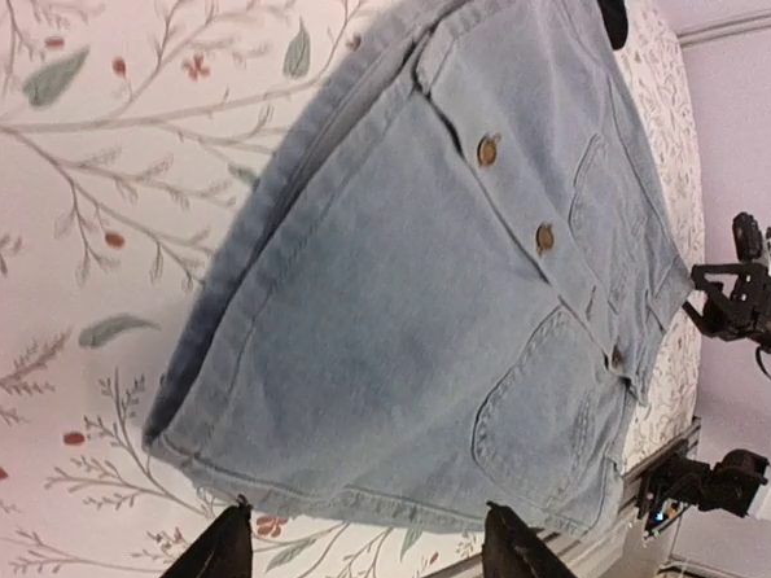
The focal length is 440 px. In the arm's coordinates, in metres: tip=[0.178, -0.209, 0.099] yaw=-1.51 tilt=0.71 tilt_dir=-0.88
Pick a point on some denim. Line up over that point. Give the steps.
Denim: pixel (450, 285)
Going straight down, the gripper lands at: (246, 431)
Error right in the image: about 0.114 m
Error up in the image: about 0.055 m
Image right, in the arm's axes = (cos(yaw), sin(yaw)) = (cos(-1.51), sin(-1.51)) = (0.061, -0.998)
Image up, in the arm's axes = (-sin(yaw), cos(yaw)) = (0.998, 0.061)
Move = error right * image right + error up * image up = 0.114 * (0.061, -0.998) + 0.055 * (0.998, 0.061) = (0.062, -0.110) m
New position = tip + move = (0.178, -0.209) + (0.062, -0.110) = (0.240, -0.319) m
Length of the move = sqrt(0.062^2 + (-0.110)^2) = 0.126 m
Lined up before moving (within 0.02 m)? 0.126 >= 0.02, so no
